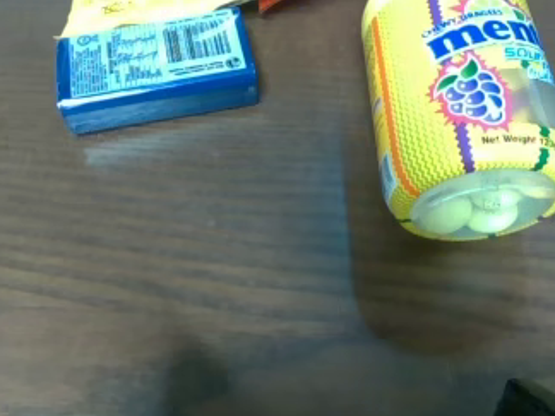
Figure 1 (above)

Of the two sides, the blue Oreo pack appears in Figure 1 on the left.
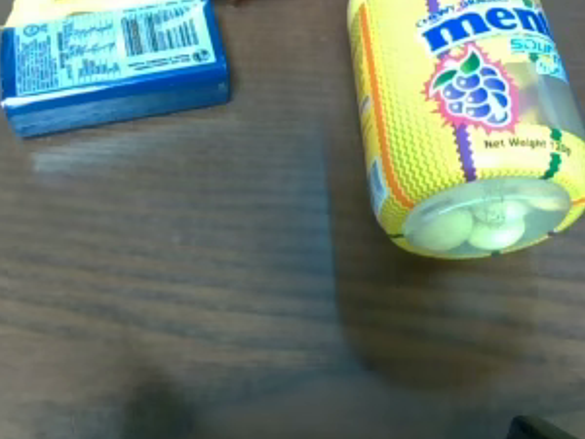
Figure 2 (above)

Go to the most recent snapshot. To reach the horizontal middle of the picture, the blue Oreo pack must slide right.
